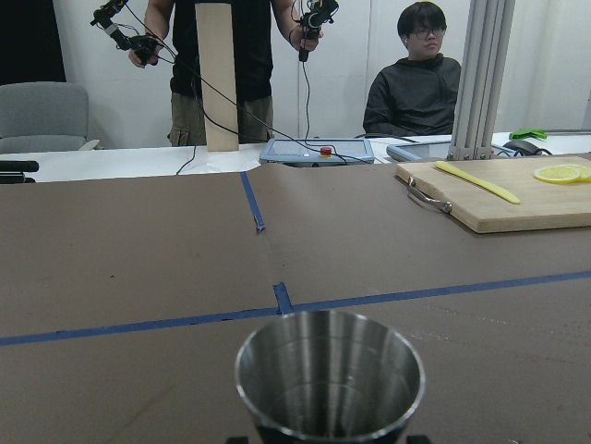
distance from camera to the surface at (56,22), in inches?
85 in
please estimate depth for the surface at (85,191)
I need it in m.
0.61 m
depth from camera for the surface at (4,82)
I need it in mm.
2135 mm
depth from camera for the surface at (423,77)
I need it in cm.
192 cm
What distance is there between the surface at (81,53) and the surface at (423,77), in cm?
175 cm
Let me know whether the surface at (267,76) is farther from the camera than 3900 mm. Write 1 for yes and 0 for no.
0
